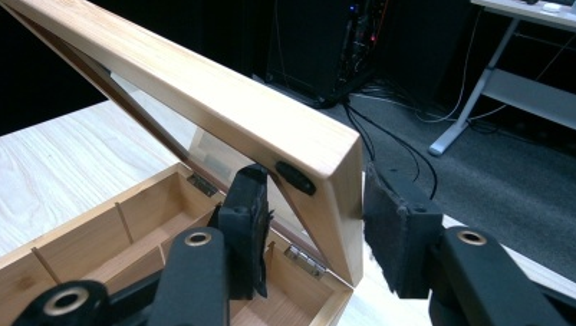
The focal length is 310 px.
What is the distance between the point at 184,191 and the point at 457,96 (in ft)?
6.76

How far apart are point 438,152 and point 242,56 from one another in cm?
116.9

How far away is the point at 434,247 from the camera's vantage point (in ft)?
0.24

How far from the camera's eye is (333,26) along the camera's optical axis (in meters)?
1.57

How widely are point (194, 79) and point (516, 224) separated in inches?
66.04

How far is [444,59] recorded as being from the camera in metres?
1.75

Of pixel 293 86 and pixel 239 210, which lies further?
pixel 293 86

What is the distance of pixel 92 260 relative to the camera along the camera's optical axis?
303 millimetres

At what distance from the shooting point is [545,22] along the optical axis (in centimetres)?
113.1

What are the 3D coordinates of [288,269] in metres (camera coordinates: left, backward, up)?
(0.000, -0.284, -0.097)

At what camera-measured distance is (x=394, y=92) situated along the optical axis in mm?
2149

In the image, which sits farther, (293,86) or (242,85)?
(293,86)

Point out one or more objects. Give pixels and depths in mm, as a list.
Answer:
- hinges (302, 259): 269 mm

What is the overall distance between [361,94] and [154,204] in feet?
6.55

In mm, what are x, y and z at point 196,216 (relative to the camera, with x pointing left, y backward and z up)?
(107, -363, -62)

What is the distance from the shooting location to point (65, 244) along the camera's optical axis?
27.0cm

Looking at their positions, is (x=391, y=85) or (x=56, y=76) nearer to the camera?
(x=56, y=76)

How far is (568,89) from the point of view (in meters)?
1.58
